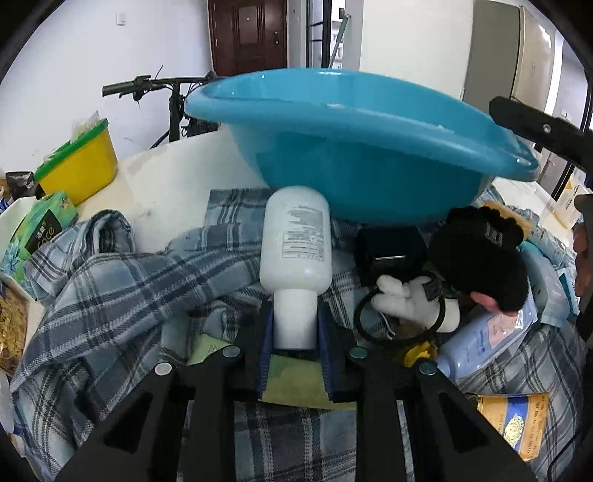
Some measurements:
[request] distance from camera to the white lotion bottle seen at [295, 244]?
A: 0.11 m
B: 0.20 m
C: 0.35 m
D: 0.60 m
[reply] A
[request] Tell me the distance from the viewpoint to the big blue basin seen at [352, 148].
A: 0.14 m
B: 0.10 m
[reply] B
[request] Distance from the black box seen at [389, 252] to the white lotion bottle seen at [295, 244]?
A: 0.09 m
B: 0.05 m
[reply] B
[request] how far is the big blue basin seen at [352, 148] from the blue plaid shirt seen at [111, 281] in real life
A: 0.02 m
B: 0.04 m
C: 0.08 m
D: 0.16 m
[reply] D
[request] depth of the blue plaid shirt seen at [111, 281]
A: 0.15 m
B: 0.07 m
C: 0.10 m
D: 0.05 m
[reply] C
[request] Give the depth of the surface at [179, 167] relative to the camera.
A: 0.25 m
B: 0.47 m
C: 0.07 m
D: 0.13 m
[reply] A
